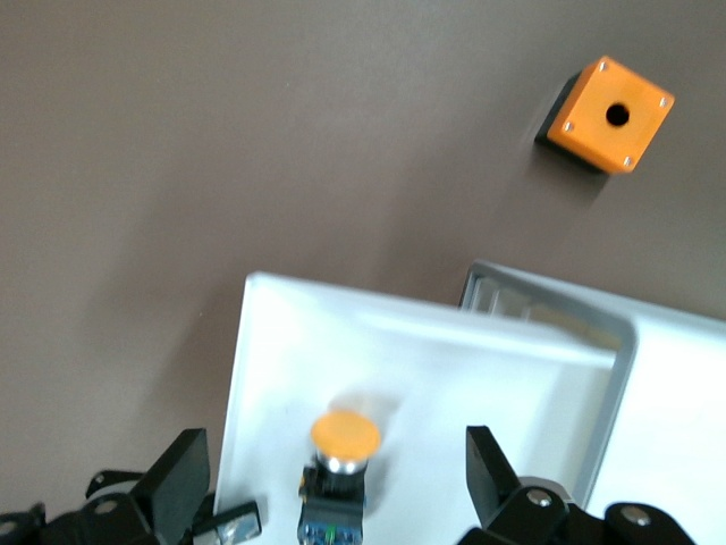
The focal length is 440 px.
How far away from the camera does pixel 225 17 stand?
43.2 centimetres

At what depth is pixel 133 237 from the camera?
469 millimetres

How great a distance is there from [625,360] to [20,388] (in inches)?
23.68

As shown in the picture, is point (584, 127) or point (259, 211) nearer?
point (584, 127)

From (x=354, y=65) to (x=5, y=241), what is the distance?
1.368ft

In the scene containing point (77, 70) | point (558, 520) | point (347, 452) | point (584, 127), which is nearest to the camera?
point (558, 520)

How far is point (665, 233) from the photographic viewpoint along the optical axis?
1.545 feet

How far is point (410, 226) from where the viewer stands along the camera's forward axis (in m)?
0.47

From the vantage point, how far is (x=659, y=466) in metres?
0.22

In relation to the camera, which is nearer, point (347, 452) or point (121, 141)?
point (347, 452)

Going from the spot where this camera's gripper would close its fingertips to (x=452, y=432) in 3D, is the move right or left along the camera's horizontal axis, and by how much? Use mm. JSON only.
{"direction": "right", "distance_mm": 62}

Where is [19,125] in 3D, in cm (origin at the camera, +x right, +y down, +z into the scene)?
(-35.6, -15.3, 44.8)

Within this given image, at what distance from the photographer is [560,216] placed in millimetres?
467

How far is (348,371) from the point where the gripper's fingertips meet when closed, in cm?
9.2

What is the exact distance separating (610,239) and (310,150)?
335 mm

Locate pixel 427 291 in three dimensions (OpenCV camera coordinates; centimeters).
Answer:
(6.7, 1.9, 48.1)

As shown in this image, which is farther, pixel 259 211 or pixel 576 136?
pixel 259 211

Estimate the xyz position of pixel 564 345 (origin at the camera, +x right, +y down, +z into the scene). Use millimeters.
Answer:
(111, 40, 244)

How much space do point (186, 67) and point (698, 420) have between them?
500mm

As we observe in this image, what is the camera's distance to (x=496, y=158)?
45.7cm

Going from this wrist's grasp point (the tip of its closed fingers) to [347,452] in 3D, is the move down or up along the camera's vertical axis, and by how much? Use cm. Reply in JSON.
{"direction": "down", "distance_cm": 4.2}

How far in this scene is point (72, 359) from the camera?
493 mm

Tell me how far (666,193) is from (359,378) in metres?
0.41

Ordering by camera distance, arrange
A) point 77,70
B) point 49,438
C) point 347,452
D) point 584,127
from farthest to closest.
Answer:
point 49,438, point 77,70, point 584,127, point 347,452

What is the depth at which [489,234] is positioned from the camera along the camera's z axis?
47.0cm

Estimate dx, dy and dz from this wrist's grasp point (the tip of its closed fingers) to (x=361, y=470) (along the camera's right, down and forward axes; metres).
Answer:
(0.008, 0.055, 0.092)

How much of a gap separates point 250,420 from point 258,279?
0.284 feet
